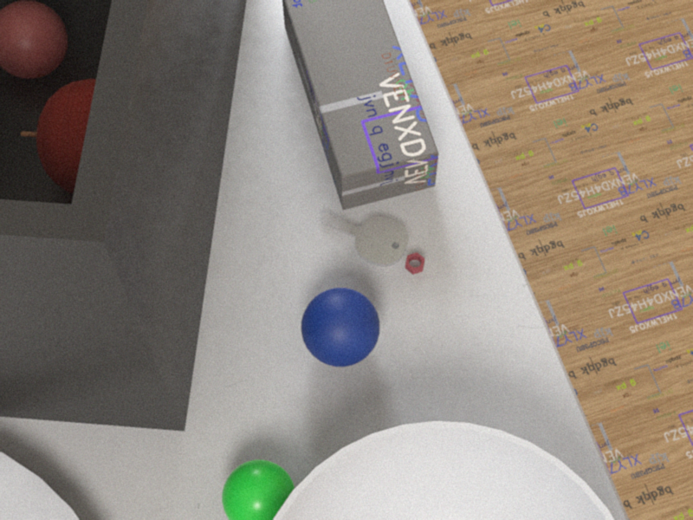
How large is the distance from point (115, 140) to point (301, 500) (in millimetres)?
196

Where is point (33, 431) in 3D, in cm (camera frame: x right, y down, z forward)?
(-15.7, 8.6, 63.9)

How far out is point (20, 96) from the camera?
719mm

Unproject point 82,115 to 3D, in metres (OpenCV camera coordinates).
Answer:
(-0.133, -0.073, 0.641)

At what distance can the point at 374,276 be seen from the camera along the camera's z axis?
673mm

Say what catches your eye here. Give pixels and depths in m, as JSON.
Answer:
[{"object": "nut", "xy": [415, 257], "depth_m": 0.674}]

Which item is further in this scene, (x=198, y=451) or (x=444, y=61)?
(x=444, y=61)

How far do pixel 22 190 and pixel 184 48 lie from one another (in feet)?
0.577

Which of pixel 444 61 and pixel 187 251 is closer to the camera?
pixel 187 251

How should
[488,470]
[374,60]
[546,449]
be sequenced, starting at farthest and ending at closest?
1. [374,60]
2. [546,449]
3. [488,470]

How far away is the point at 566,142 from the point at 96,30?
37.14 inches

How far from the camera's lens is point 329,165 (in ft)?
2.282

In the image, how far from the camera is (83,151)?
1.489 ft

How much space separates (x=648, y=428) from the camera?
1.427 metres

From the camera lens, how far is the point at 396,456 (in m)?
0.586

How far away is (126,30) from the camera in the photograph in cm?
47.5

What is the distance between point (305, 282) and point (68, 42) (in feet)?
0.674

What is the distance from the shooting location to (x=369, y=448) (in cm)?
57.3
